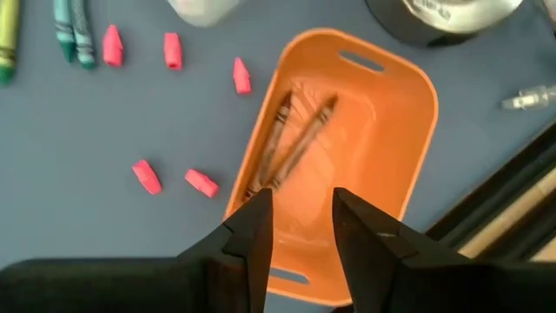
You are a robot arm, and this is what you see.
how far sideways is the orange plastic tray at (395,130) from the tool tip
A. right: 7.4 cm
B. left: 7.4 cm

A

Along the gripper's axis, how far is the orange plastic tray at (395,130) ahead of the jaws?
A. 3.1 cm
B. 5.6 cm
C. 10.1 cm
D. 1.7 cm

C

